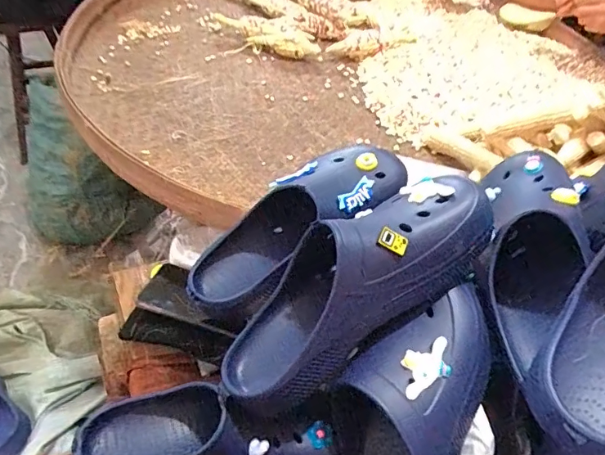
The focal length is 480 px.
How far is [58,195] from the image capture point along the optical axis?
1521 millimetres

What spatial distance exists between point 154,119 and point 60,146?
0.762 meters

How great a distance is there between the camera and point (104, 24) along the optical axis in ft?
3.769

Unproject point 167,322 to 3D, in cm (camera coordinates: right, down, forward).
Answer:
(-15.7, 11.0, 55.2)

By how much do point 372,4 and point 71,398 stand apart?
1.253 metres

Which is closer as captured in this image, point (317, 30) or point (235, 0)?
point (317, 30)

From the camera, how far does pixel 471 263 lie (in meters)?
0.459

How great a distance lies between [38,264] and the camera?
158.5 centimetres

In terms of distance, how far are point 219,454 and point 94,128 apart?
49.9 cm

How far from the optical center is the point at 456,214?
44.7 cm

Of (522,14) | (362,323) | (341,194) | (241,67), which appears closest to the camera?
(362,323)

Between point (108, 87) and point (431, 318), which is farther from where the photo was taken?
point (108, 87)

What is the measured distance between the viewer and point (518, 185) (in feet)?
1.681

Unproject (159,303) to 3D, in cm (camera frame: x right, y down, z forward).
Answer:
(-17.0, 9.0, 56.7)

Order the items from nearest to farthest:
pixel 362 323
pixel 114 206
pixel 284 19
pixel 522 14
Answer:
pixel 362 323 < pixel 284 19 < pixel 522 14 < pixel 114 206

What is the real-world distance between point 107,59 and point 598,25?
1.087 m

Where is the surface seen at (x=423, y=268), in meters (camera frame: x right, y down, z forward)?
(0.111, 0.037, 0.436)

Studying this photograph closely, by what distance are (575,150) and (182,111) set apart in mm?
682

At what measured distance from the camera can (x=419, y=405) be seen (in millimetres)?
407

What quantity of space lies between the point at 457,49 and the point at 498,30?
7.71 inches

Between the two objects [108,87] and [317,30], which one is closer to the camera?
[108,87]

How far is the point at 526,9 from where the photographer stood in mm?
1338

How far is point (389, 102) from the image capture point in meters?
0.971
